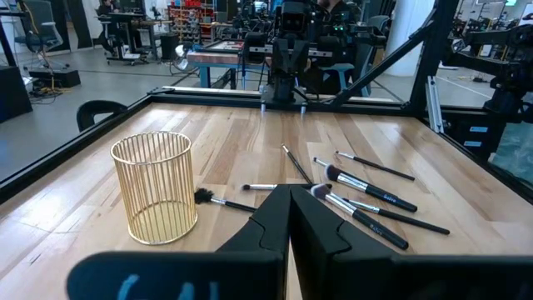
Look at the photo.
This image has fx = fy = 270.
Prompt: From the camera's perspective, should a hand pushing the black handle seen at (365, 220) sideways away from the gripper start on its left or right side?
1. right
2. left
Response: 2

Prompt: To nudge the black handle with the gripper, which way should the gripper head, right or left, from the camera's view?
1. left
2. right
Response: 2

